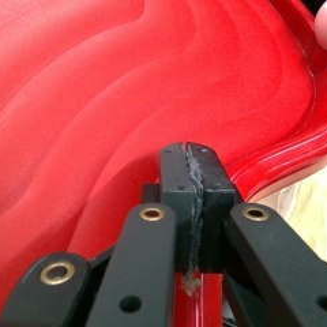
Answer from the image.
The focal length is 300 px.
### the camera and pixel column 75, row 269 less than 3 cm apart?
nope

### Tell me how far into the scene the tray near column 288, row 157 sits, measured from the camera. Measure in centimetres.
around 13.3 cm

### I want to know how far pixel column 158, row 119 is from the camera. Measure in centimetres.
around 16.4 cm

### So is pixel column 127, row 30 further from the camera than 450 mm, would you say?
nope

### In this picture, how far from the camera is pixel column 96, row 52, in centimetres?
around 17.2 cm

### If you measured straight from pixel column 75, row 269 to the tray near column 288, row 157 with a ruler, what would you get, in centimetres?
around 10.6 cm

